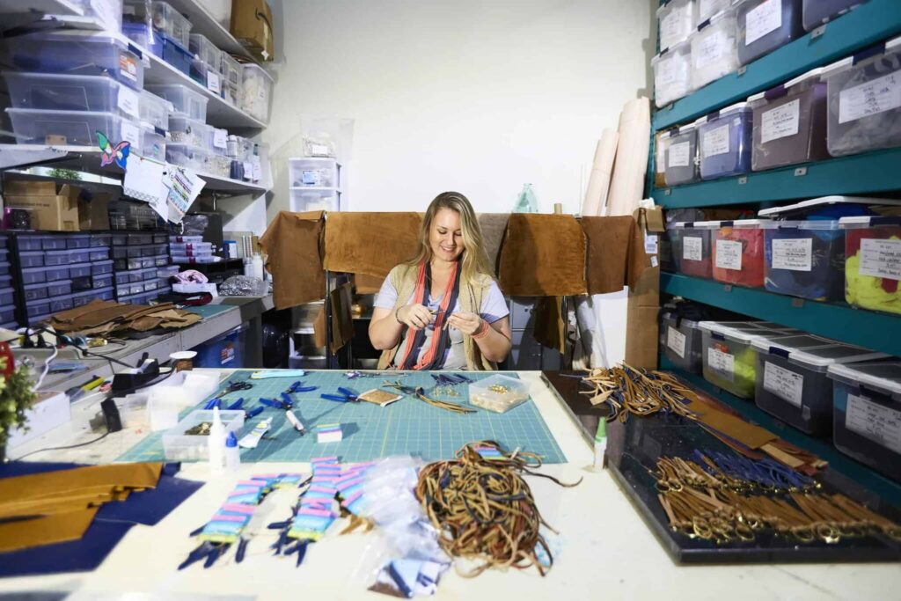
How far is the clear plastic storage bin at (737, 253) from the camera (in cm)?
227.2
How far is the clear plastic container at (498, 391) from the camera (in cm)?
147.9
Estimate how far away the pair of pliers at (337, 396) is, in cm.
146.8
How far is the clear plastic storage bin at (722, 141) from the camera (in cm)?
234.6
